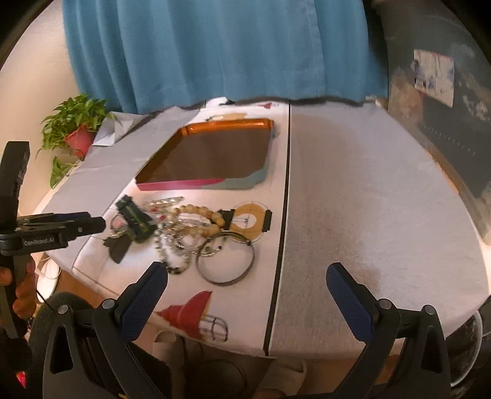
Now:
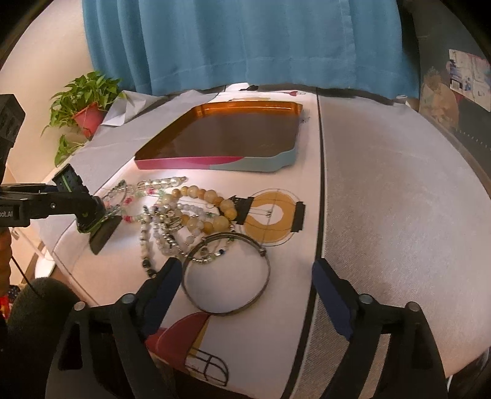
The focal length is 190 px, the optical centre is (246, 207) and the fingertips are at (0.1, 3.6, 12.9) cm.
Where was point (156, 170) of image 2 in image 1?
[156, 191]
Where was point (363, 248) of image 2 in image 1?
[316, 239]
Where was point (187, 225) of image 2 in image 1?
[190, 233]
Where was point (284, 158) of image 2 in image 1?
[257, 176]
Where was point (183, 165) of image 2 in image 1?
[179, 186]
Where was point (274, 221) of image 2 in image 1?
[250, 225]
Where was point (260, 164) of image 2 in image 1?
[238, 182]
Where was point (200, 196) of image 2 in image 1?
[196, 211]
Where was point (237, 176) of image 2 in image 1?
[222, 193]
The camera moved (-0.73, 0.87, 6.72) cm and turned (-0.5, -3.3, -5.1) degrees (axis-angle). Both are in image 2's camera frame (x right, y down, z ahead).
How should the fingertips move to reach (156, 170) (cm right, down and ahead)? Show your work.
Same point in image 1: (156, 191)
Lens distortion: small
Corrected for the turn = (156, 191) rotated by (0.5, 3.3, 5.1) degrees = (171, 182)
Parallax in x = 171 - 156 = 15 px
Pixels from centre = 171 - 246 = -75 px
Depth = (focal length * move right - pixels from centre * move ahead) / parallax = (190 * (-0.73) - (-75) * 6.72) / 15 = (-138.7 - (-504)) / 15 = 365.3 / 15 = 24.4 cm
Right of the camera ≈ -12.8 cm
Down from the camera ≈ -5.2 cm
From the fingertips = (right, down, depth) - fingertips = (-12.8, -5.2, 24.4) - (0.1, 3.6, 12.9) = (-12.9, -8.8, 11.5) cm
Between the fingers? no
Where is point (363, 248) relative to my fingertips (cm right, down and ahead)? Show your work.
Same point in image 1: (316, 239)
Lens distortion: too large to triangulate
Depth by eye ≈ 12.5 cm
Right of the camera ≈ 9.1 cm
Down from the camera ≈ 3.1 cm
From the fingertips = (right, down, depth) - fingertips = (9.1, 3.1, 12.5) - (0.1, 3.6, 12.9) = (9.0, -0.5, -0.4) cm
Between the fingers? no
